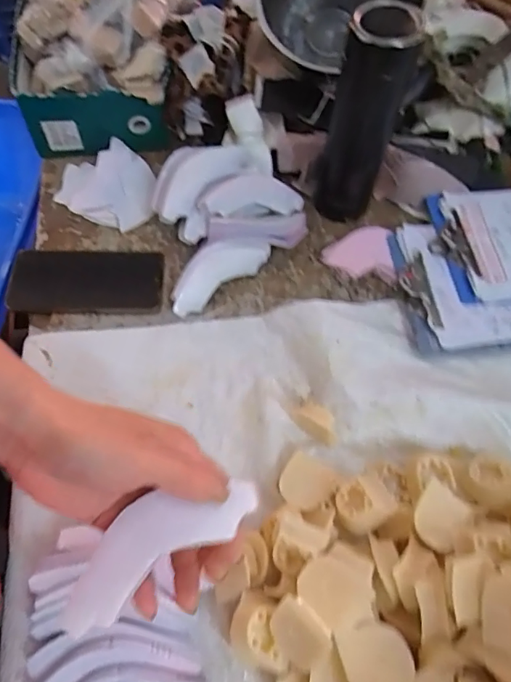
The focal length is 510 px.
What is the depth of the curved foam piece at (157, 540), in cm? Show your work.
Edge pixels: (61, 625), (256, 487)
Actual size ≈ 12.7 cm
Size in pixels = √((256 - 61)² + (625 - 487)²) = 239 px
Depth = focal length · actual size / size in pixels = 510 · 12.7 / 239 = 27.1 cm
